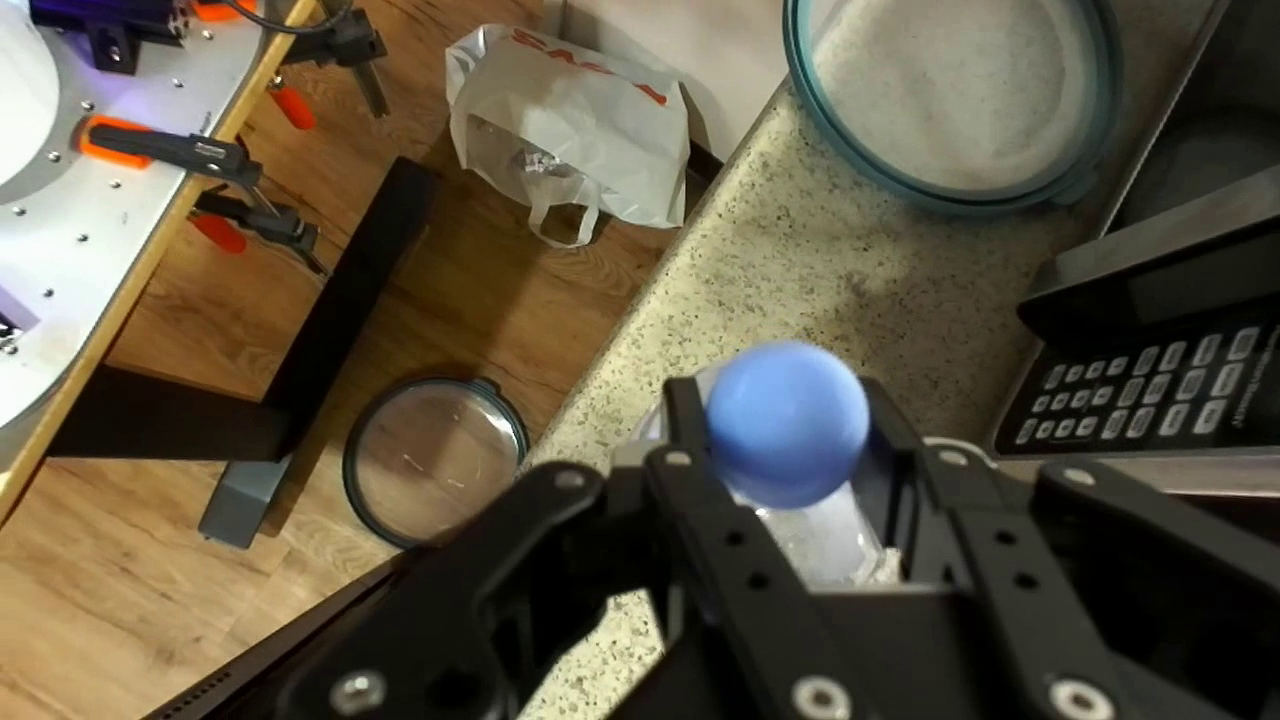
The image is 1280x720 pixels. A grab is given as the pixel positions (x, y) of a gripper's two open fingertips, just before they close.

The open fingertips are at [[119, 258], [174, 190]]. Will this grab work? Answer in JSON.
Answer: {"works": false, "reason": "misses"}

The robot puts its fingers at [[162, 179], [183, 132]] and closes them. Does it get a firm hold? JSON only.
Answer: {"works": true}

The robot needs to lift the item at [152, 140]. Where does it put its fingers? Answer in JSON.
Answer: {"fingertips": [[149, 190], [197, 122]]}

